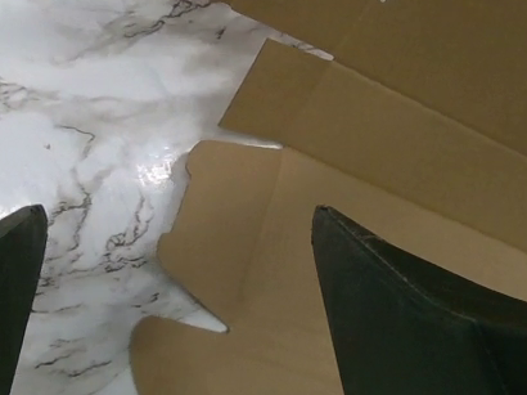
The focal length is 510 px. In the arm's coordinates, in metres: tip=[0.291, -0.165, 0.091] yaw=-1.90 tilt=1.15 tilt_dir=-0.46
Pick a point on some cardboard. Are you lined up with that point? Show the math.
Cardboard: at (450, 130)
Going straight down, the gripper lands at: (133, 241)
Offset right in the image ≈ 0.145 m
Offset up in the image ≈ 0.054 m
Image right, in the arm's axes = (cos(yaw), sin(yaw)) = (cos(-1.90), sin(-1.90)) = (-0.323, -0.946)
Image up, in the arm's axes = (-sin(yaw), cos(yaw)) = (0.946, -0.323)
Move = offset right × image right + offset up × image up = 0.145 × (-0.323, -0.946) + 0.054 × (0.946, -0.323) = (0.004, -0.155) m
Goal = tip + move = (0.291, -0.165) + (0.004, -0.155) = (0.295, -0.320) m
Distance to move = √(0.004² + (-0.155)²) = 0.155 m
Lined up (within 0.02 m)? 0.155 ≥ 0.02, so no
